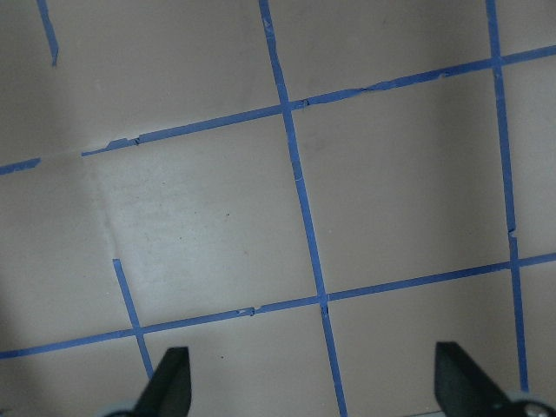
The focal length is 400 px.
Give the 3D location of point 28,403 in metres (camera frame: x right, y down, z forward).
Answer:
(-0.356, 0.276, 0.567)

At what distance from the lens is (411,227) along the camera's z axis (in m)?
0.490

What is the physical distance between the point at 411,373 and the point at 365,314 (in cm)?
10.7

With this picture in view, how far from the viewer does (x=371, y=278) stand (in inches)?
19.94

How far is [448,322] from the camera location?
0.516m

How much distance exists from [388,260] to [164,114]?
322 mm

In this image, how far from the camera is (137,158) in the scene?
1.588 feet

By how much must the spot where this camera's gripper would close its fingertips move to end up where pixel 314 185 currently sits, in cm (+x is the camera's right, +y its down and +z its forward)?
(2.9, -8.5, 32.3)

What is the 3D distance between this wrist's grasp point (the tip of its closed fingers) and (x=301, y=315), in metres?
0.370

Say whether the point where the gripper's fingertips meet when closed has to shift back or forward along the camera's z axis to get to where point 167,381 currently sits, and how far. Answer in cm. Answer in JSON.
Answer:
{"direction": "back", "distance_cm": 4.0}

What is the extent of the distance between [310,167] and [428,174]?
0.456 feet

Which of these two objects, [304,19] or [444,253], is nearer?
[304,19]

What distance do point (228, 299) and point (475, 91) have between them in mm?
385

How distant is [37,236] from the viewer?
51.1 cm

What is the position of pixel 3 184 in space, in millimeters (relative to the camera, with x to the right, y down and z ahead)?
(-341, -30, 498)

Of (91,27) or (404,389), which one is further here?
(404,389)

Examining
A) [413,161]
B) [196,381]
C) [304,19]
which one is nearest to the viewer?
[304,19]

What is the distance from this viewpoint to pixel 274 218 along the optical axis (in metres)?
0.494

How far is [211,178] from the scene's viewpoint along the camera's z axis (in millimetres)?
486

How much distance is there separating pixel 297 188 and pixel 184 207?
0.459 ft

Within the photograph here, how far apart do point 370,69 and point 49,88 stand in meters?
0.370

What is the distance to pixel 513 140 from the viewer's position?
46.3cm

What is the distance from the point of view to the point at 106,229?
50.5 centimetres

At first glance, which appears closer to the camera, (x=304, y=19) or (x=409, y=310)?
(x=304, y=19)

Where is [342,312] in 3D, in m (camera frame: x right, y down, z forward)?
(0.081, 0.133, 0.518)

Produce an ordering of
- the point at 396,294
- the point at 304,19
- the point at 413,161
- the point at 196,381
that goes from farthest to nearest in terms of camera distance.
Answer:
1. the point at 196,381
2. the point at 396,294
3. the point at 413,161
4. the point at 304,19

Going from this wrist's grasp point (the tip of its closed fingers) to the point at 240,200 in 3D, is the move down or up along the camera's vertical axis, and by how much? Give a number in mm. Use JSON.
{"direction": "up", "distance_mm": 68}
